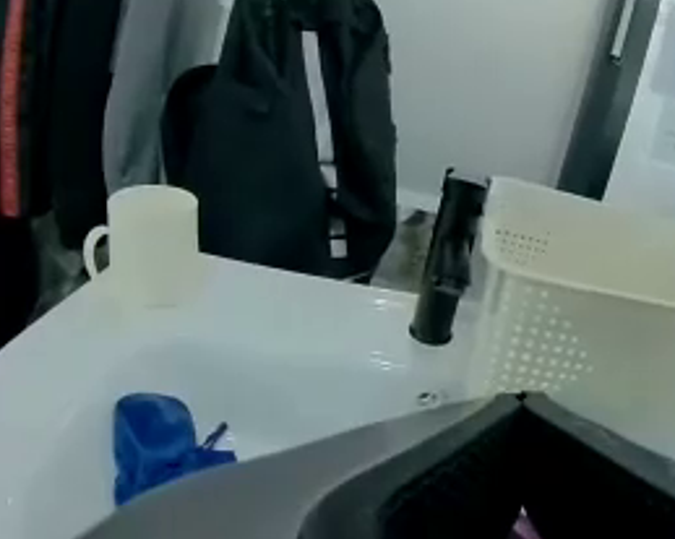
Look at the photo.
- Which one is more in the foreground, the point at 345,121 or the white mug at 152,243? Answer in a sentence.
- It looks like the white mug at 152,243 is nearer.
- Is it the case that the point at 418,428 is closer to the camera than the point at 548,55? Reply YES or NO.
- YES.
- Does the point at 173,139 fall at a range of less than 100 centimetres from the camera? Reply YES or NO.
- YES.
